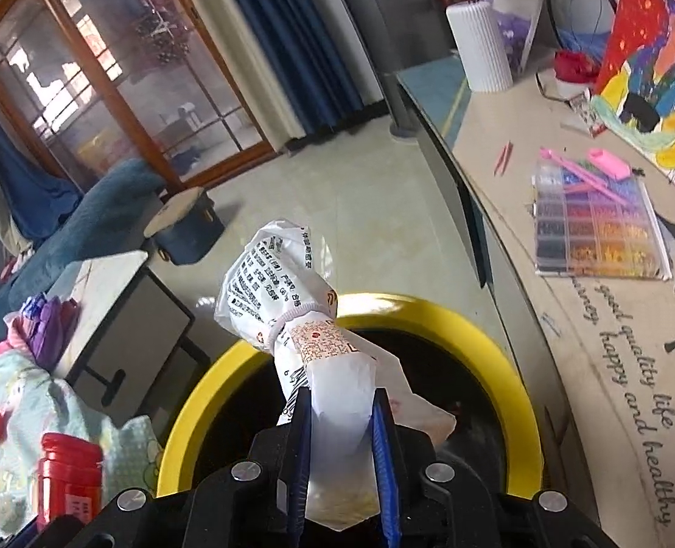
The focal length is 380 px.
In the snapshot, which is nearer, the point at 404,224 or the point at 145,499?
the point at 145,499

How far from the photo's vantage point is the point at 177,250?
155.9 cm

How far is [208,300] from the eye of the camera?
1340 mm

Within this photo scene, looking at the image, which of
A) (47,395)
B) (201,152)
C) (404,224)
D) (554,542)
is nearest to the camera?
(554,542)

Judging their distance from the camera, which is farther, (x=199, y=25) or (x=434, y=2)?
(x=199, y=25)

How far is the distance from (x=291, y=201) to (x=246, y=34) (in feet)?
2.882

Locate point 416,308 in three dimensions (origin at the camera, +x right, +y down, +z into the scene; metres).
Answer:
(0.055, 0.023, 0.257)

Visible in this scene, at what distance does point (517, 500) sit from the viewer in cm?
6.4

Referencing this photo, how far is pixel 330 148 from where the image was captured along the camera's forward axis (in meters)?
1.877

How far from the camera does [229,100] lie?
2.049 metres

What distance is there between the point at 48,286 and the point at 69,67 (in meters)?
1.525

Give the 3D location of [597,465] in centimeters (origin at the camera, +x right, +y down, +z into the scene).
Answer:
(18.5, 13.1, 19.1)

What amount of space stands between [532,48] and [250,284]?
875mm

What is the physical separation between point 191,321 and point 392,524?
1.049 m

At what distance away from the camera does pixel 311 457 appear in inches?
4.03

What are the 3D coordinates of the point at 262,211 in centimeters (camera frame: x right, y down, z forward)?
(-34.2, -29.1, 168.0)

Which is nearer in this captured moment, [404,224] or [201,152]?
[404,224]

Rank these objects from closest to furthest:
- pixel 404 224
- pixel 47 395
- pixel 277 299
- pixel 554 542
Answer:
pixel 554 542 → pixel 277 299 → pixel 47 395 → pixel 404 224

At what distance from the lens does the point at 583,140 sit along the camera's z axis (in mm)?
441

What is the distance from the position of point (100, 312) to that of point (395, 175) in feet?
3.736

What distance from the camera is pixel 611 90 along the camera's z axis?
0.409 metres

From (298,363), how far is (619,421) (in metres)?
0.246

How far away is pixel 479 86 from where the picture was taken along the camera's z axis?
674 millimetres
